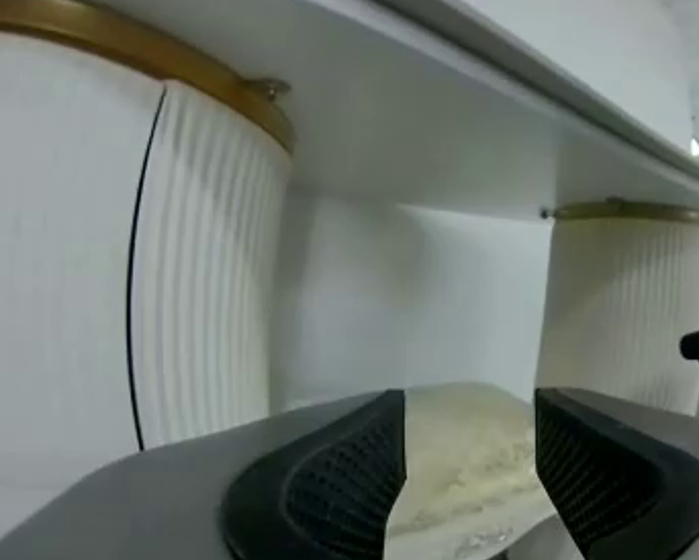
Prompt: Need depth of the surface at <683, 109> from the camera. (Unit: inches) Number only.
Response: 36.3

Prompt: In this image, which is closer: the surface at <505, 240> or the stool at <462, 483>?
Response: stool at <462, 483>

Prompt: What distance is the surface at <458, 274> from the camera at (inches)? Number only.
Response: 27.6

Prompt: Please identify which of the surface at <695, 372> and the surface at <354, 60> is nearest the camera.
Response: surface at <354, 60>

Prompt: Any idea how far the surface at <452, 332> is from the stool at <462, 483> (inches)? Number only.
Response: 19.2

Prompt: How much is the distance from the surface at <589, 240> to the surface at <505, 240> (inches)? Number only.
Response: 15.3

